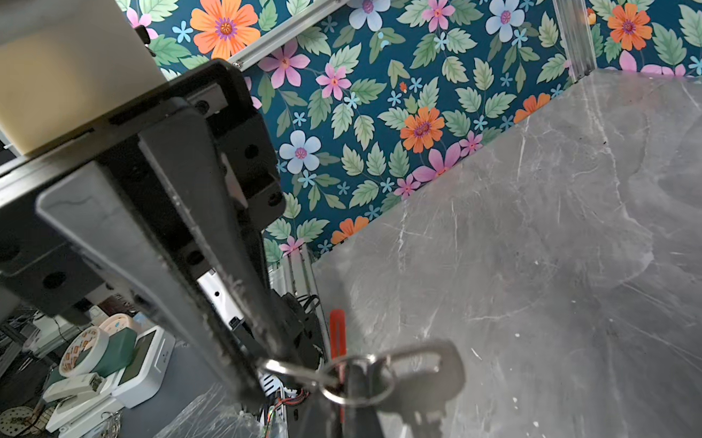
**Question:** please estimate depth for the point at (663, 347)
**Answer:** 36.2 cm

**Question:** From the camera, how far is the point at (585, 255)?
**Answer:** 46.6 cm

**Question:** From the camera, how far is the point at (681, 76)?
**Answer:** 62.5 cm

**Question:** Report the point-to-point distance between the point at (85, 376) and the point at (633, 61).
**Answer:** 118.6 cm

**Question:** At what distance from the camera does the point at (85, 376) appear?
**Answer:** 68.8 cm

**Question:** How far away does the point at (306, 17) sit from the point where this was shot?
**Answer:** 61.4 cm

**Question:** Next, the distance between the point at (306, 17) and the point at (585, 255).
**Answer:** 55.3 cm

